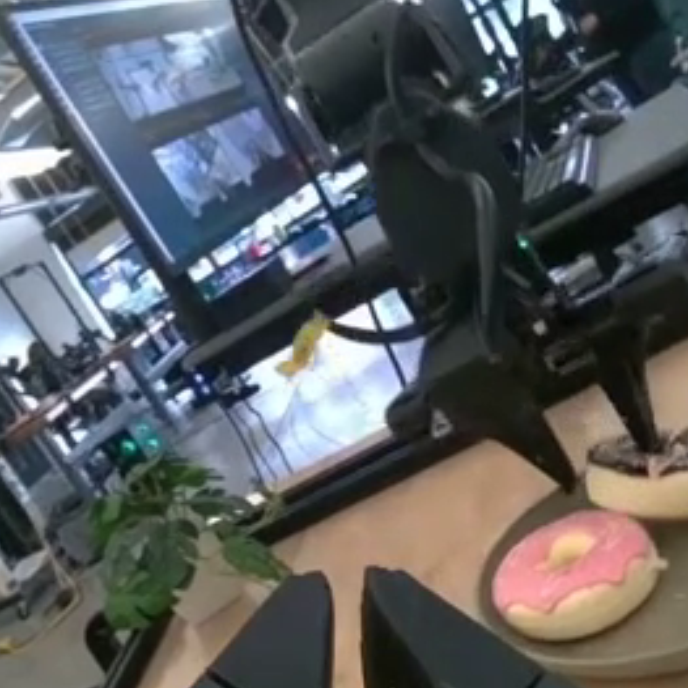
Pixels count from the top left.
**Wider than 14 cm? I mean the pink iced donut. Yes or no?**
No.

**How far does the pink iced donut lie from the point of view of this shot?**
41.4 cm.

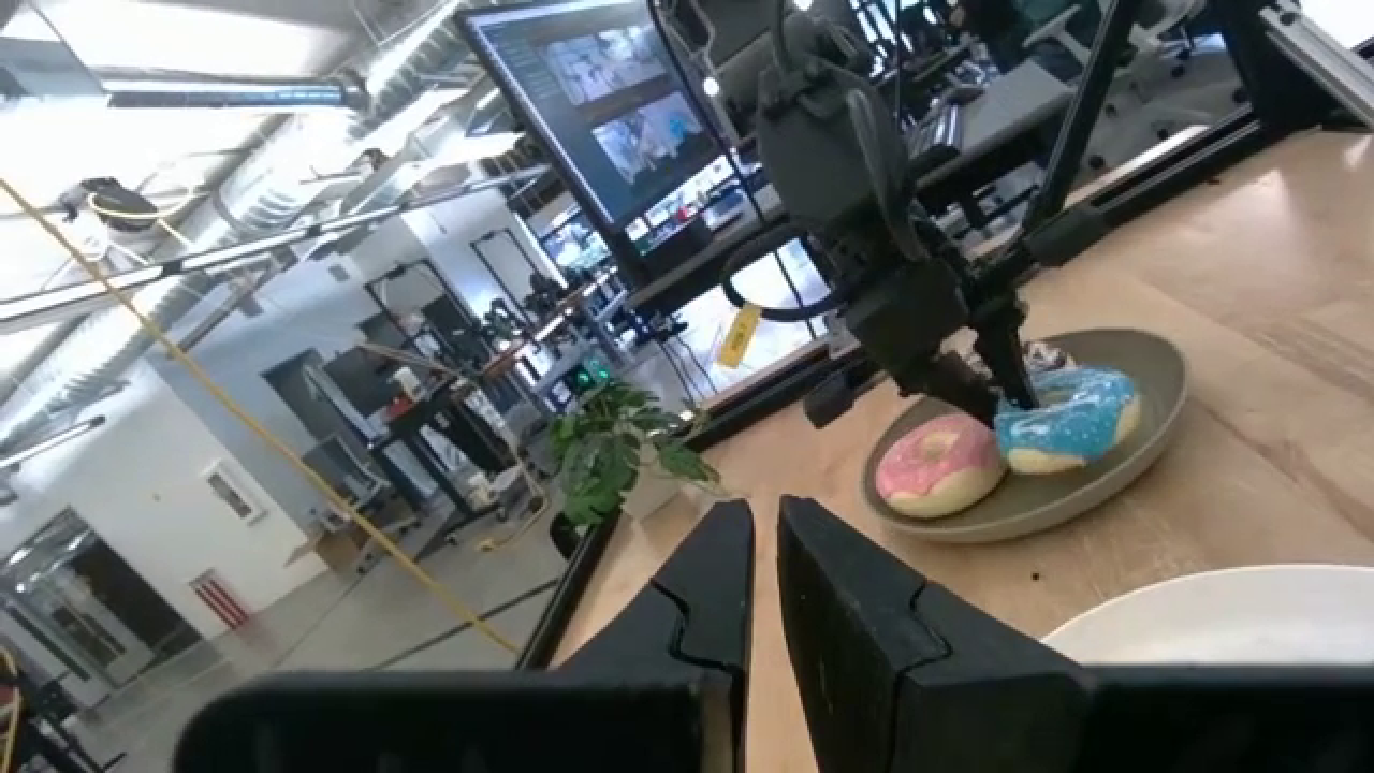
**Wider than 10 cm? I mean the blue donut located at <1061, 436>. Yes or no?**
No.

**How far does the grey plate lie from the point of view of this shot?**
37.8 cm.

